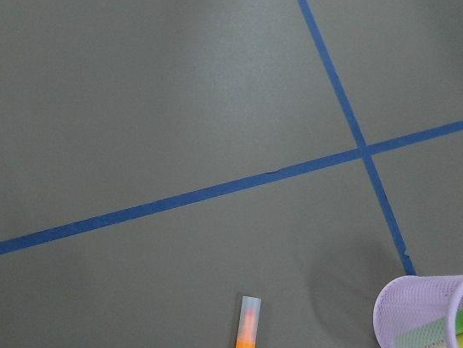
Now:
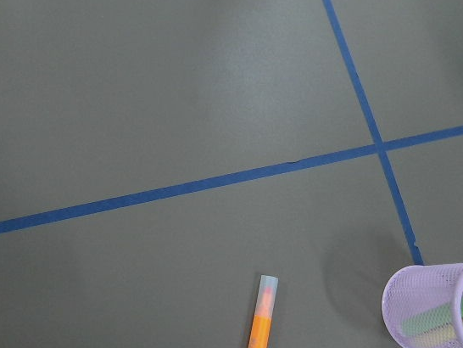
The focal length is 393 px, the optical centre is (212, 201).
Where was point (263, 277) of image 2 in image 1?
[244, 298]
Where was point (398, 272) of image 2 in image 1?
[389, 284]
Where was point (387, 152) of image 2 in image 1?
[372, 156]
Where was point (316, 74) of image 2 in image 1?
[293, 76]
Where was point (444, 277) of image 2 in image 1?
[438, 290]
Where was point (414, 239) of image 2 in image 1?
[404, 248]
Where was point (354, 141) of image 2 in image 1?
[337, 146]
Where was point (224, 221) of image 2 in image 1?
[200, 240]
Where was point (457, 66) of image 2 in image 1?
[442, 61]
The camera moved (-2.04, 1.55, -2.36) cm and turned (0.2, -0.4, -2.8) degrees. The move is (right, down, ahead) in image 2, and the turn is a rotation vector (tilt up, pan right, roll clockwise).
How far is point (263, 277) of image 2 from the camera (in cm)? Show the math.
Same point in image 1: (244, 298)
Lens distortion: small
Corrected for the turn = (244, 298) rotated by (-0.2, 0.4, 2.8) degrees = (242, 301)
Disparity in y = 301 − 277 = 24 px
Pixels from centre = 301 − 201 = 100 px
Depth = (focal length × move down − pixels from centre × move ahead) / disparity = (393 × 1.55 − 100 × (-2.36)) / 24 = (609.15 − (-236)) / 24 = 845.15 / 24 = 35.2 cm
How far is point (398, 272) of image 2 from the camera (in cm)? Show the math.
Same point in image 1: (389, 284)
Lens distortion: small
Corrected for the turn = (389, 284) rotated by (-0.2, 0.4, 2.8) degrees = (388, 294)
Disparity in y = 294 − 272 = 22 px
Pixels from centre = 294 − 201 = 93 px
Depth = (focal length × move down − pixels from centre × move ahead) / disparity = (393 × 1.55 − 93 × (-2.36)) / 22 = (609.15 − (-219.48)) / 22 = 828.63 / 22 = 37.7 cm
